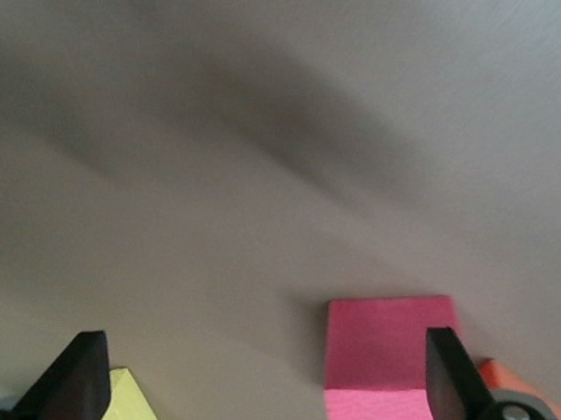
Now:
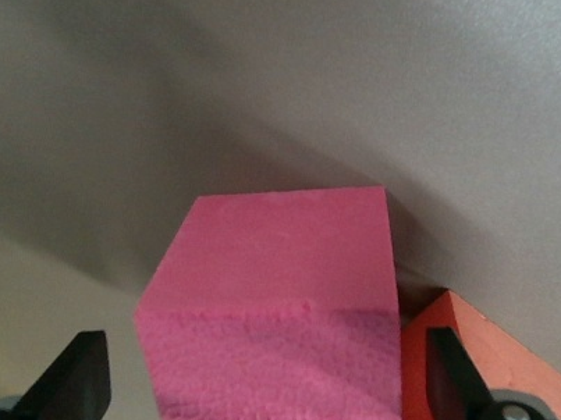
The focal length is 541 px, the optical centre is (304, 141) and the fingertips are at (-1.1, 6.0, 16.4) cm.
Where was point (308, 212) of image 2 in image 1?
[406, 315]
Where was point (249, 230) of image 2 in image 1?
[374, 332]
